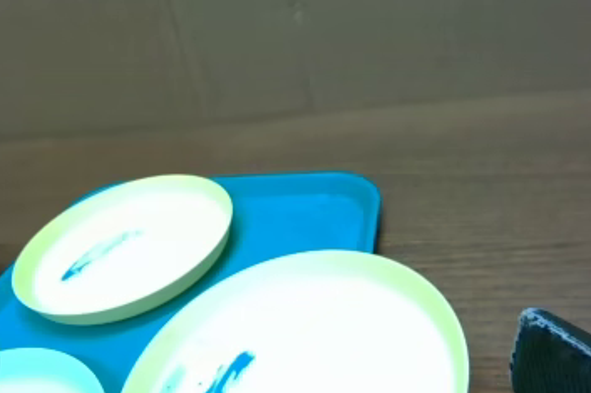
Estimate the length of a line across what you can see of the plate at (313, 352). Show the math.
Real size: about 17.7 cm
Opposite edges: (149, 346), (464, 346)
Size in the image = 464 - 149 = 315 px
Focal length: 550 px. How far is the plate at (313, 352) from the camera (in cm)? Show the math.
Distance = focal length * real size / size in the image = 550 * 17.7 / 315 = 30.9 cm
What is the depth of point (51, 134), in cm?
79.6
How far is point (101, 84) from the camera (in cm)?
73.0
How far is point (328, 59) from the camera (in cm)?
61.6
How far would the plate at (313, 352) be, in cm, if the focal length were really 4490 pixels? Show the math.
Distance = focal length * real size / size in the image = 4490 * 17.7 / 315 = 252.3 cm
